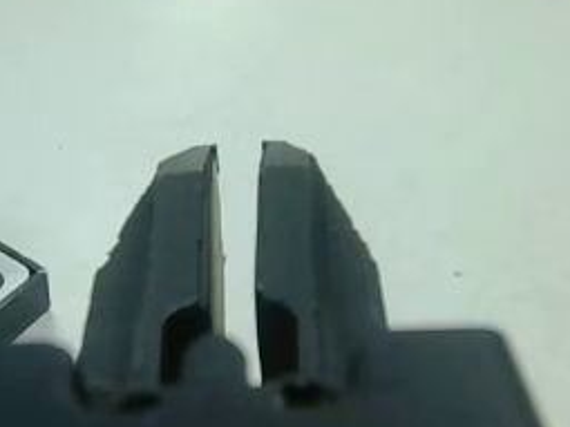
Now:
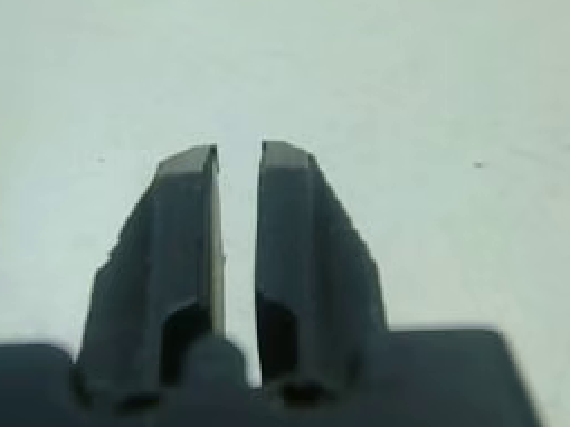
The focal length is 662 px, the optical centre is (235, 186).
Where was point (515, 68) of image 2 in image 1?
[493, 187]
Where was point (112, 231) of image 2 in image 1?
hidden
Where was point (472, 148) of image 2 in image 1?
[455, 259]
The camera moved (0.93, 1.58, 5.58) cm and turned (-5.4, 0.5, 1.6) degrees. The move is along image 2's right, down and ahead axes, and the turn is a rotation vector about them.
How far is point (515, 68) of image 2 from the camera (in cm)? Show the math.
Match in image 1: (493, 187)
Lens distortion: small
With the camera's turn undone = (493, 187) rotated by (5.4, -0.5, -1.6) degrees = (487, 117)
Shift in y = 117 − 68 = 49 px
Pixels from centre = 117 − 186 = -69 px
Depth = (focal length × move down − pixels from centre × move ahead) ÷ shift = (662 × 1.58 − (-69) × 5.58) ÷ 49 = (1045.96 − (-385.02)) ÷ 49 = 1430.98 ÷ 49 = 29.2 cm
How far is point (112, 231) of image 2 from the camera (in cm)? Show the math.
Match in image 1: hidden, so can't triangulate
Depth ≈ 20.3 cm
